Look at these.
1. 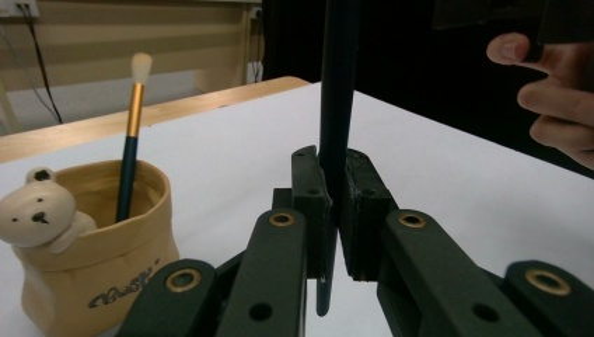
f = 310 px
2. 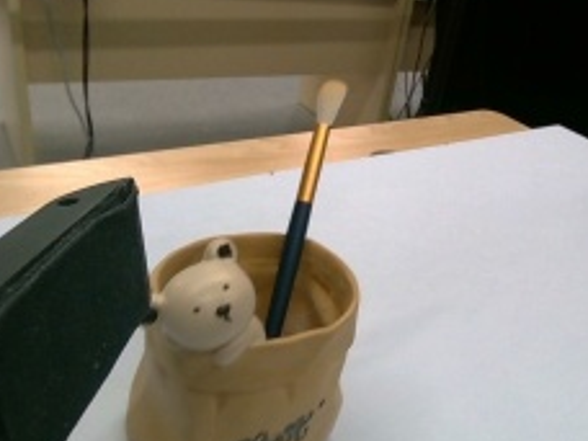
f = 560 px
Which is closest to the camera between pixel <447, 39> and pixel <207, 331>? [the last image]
pixel <207, 331>
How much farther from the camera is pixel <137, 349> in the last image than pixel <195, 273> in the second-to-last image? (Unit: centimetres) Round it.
22
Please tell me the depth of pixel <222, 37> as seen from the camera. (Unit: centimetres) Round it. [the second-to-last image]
175
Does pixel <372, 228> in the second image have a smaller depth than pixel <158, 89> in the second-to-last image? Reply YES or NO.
YES.
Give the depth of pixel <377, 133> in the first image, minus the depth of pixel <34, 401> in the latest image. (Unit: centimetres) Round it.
40
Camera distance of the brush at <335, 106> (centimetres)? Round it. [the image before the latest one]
9
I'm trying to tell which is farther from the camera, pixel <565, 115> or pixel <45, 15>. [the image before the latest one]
pixel <45, 15>
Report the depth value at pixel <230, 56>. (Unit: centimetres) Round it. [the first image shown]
186
